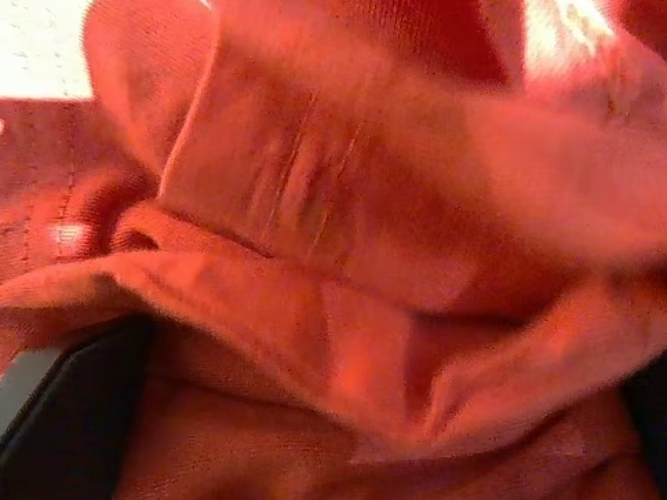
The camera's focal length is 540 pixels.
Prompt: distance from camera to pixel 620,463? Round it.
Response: 10 cm

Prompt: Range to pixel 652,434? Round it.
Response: 9 cm

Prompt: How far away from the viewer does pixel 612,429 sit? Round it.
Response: 10 cm

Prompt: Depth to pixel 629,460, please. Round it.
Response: 10 cm

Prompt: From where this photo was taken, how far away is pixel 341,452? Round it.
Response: 9 cm

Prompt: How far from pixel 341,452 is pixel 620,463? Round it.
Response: 5 cm

